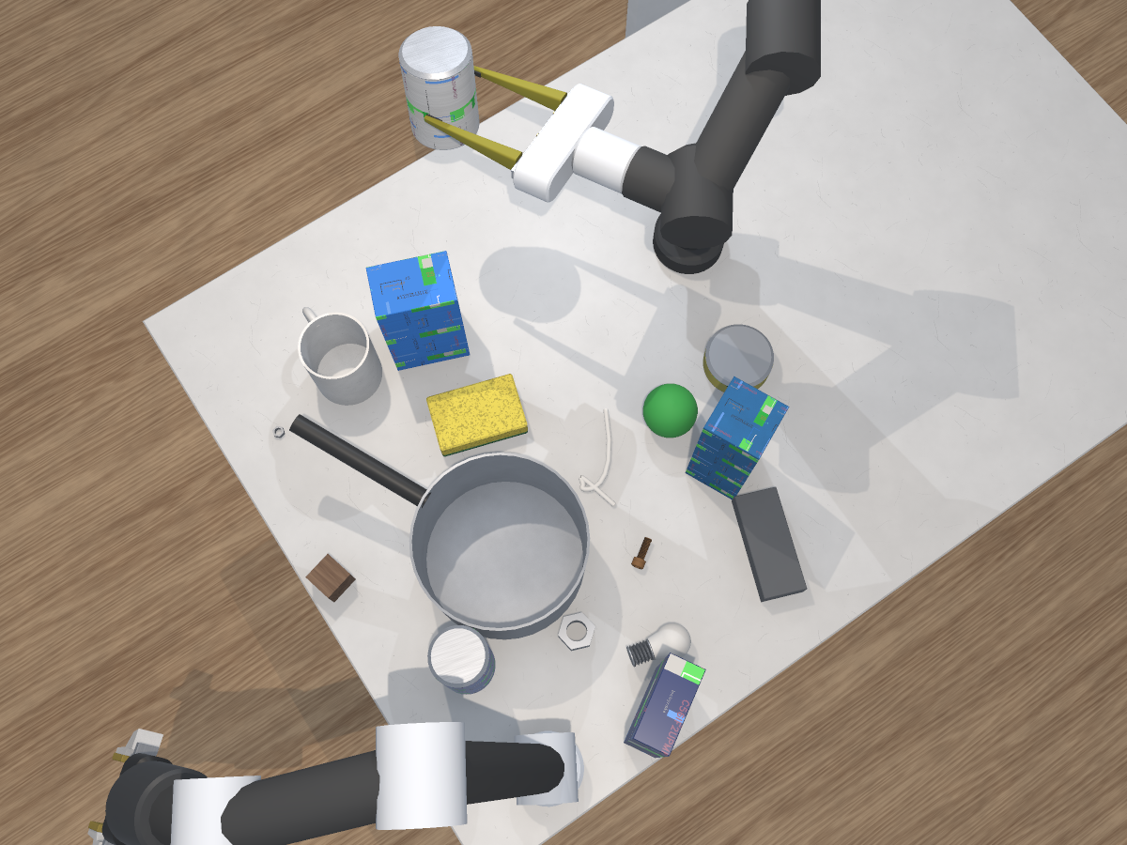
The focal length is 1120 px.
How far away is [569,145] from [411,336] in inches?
13.02

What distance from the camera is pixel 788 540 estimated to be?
1.331 metres

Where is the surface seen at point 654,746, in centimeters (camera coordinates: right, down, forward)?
(8.9, 32.0, 110.7)

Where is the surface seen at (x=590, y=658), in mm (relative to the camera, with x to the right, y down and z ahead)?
(31, 277, 1317)

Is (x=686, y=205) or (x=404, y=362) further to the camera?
(x=404, y=362)

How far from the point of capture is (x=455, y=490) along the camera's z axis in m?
1.340

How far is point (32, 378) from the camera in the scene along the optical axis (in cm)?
219.4

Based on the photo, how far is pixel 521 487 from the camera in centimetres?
137.4

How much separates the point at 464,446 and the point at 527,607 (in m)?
0.210

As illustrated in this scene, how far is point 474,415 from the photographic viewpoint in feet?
4.504

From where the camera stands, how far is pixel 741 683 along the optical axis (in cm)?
130.9

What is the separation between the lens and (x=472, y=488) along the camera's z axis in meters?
1.372

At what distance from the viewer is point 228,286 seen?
4.781 ft

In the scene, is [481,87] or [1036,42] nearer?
[1036,42]

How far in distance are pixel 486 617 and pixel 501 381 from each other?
287 mm

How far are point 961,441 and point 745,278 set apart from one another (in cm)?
33.9

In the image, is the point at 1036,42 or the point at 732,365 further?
the point at 1036,42
